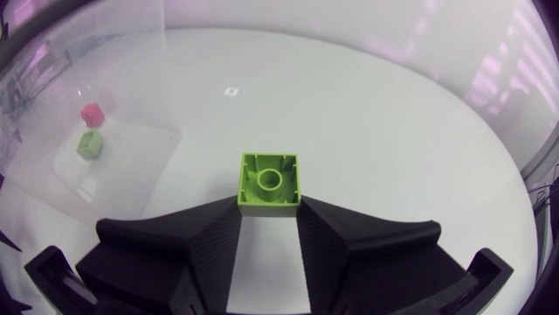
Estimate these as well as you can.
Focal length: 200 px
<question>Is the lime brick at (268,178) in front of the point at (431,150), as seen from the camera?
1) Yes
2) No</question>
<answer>1</answer>
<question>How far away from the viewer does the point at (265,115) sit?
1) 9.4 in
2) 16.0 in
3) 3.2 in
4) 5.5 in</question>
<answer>1</answer>
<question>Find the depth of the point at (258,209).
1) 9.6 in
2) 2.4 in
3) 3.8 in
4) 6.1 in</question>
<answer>3</answer>
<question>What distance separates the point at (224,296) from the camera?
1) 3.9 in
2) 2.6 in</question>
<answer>2</answer>
